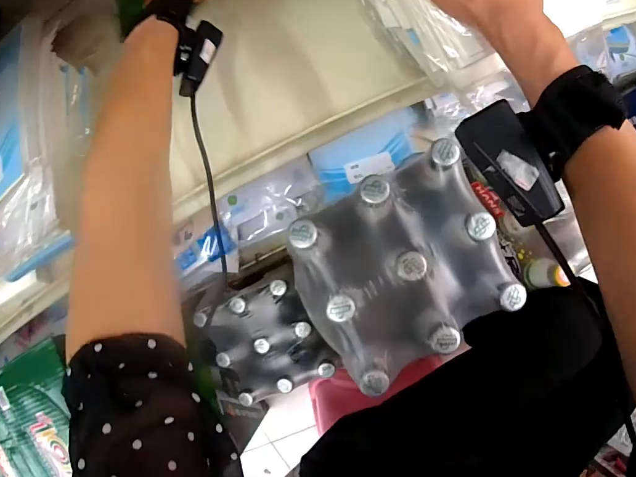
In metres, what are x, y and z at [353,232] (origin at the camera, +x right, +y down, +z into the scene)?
(0.034, -0.006, 0.370)

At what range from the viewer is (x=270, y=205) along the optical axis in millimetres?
621

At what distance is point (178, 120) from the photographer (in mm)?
361

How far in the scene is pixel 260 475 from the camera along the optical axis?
2.671 ft

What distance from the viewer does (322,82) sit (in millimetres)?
356

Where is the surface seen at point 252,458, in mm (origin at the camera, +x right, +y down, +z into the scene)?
(-190, 543, 831)

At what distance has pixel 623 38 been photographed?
560 mm

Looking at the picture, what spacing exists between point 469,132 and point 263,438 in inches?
34.76

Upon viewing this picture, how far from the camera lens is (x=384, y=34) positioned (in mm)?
343

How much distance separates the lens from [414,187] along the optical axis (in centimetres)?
33.3

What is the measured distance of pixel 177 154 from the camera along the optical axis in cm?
35.7

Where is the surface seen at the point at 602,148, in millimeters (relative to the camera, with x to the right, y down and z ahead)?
(134, -42, 140)

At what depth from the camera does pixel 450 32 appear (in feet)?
0.706
